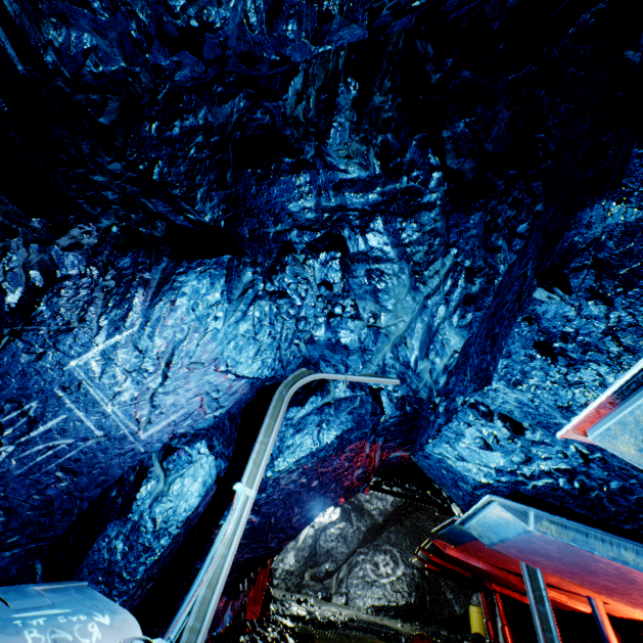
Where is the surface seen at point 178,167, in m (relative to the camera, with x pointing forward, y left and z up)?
(3.28, 1.44, 1.55)

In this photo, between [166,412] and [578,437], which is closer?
[578,437]

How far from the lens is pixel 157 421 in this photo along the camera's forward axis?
12.4 ft

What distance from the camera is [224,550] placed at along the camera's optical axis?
362cm

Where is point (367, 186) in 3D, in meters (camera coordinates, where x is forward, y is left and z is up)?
(3.28, -0.46, 1.35)

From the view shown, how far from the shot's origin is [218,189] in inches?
135

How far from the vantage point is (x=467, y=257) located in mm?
3168

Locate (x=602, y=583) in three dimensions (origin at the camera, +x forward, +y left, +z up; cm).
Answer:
(333, -286, -266)

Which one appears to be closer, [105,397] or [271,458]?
[105,397]

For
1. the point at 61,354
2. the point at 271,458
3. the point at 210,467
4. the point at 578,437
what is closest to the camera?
the point at 578,437

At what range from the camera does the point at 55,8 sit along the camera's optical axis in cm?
162

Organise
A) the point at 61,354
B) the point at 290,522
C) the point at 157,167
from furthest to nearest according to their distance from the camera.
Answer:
the point at 290,522 → the point at 157,167 → the point at 61,354

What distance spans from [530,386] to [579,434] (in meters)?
0.42

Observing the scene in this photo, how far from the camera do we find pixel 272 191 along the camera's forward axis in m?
3.35

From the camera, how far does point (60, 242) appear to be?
266 cm

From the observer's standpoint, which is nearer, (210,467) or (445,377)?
(445,377)

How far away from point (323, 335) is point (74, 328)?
2.67 m

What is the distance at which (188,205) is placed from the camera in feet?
11.3

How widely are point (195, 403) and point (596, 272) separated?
13.1 feet

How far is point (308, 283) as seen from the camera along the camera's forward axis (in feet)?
12.6

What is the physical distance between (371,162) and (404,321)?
1.92 m

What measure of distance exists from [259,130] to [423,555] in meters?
11.9

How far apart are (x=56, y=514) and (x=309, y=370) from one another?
127 inches
